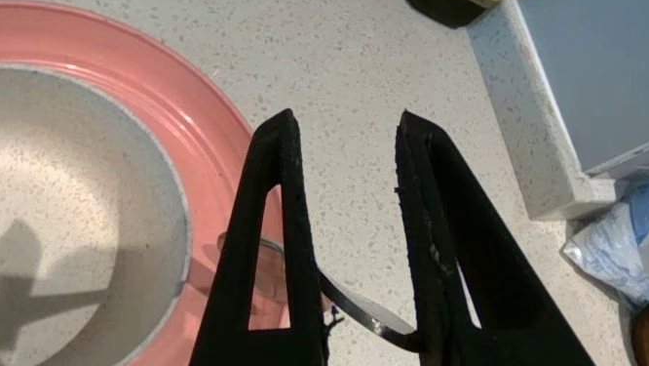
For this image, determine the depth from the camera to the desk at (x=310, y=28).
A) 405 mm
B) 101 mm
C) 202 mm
A
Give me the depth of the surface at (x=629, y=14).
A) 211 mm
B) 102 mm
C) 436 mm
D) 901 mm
C
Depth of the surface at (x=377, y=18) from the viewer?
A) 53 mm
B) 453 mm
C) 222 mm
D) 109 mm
B
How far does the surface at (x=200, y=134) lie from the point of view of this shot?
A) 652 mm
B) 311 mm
B
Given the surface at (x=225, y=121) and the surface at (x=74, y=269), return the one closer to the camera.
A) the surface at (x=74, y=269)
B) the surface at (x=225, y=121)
A
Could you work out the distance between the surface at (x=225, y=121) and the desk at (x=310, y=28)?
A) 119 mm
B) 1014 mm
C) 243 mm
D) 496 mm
A
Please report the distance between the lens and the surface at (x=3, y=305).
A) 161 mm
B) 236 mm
B
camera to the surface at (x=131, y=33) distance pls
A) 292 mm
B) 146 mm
A
